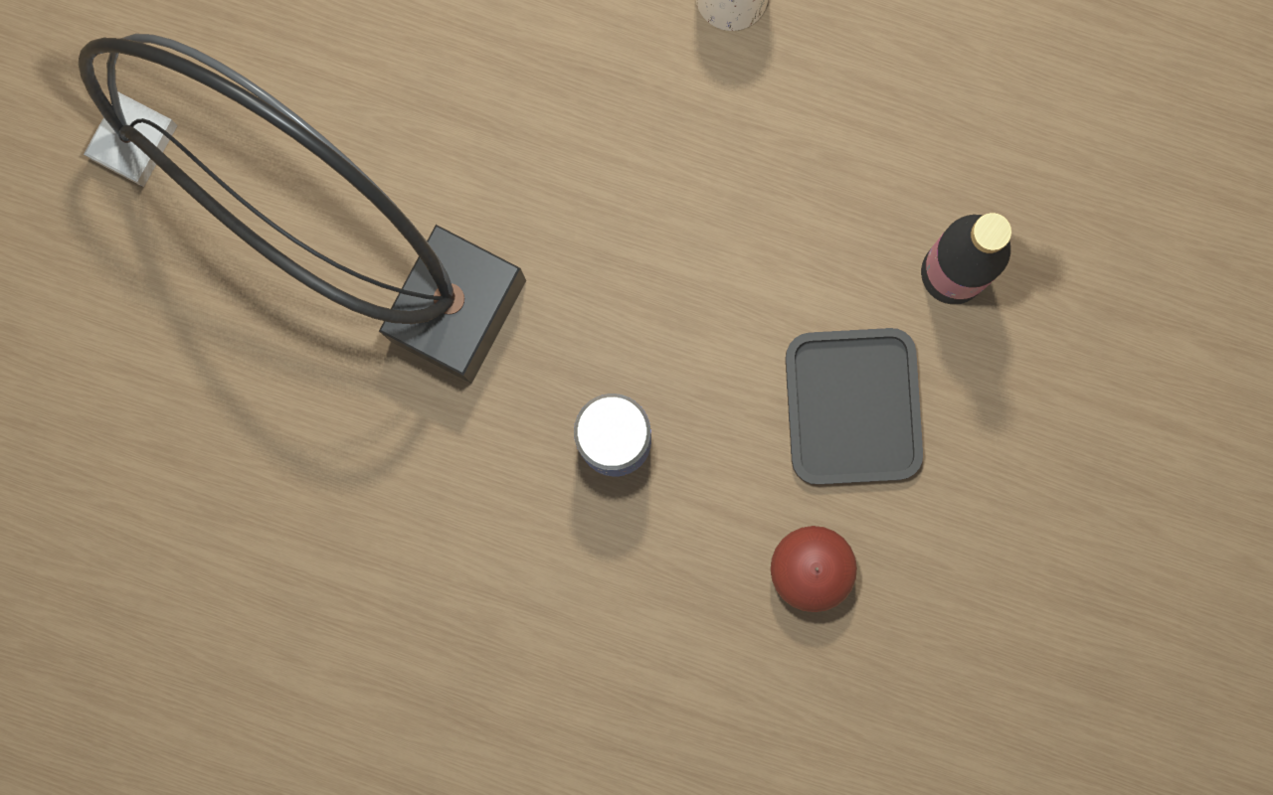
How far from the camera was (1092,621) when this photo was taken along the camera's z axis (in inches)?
75.48

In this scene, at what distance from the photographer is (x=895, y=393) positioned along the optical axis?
193.4 cm

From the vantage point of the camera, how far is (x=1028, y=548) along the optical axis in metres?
1.92

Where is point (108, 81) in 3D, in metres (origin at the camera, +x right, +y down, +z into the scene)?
(-0.458, -0.274, 1.845)

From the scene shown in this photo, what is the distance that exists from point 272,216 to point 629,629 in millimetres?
501

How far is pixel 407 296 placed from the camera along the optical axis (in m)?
1.86

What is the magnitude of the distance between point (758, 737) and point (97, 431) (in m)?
0.66

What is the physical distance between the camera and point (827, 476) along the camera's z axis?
1.92 m

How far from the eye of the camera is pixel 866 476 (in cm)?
191.5

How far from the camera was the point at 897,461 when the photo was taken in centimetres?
192.8

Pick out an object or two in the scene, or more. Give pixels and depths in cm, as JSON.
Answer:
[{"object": "tray", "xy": [853, 405], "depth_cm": 193.3}]

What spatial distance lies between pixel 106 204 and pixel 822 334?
0.67 meters

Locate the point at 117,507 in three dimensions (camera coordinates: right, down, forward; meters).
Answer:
(-0.473, 0.100, 1.937)

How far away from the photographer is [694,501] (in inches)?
76.02

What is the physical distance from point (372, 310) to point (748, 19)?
1.525 feet
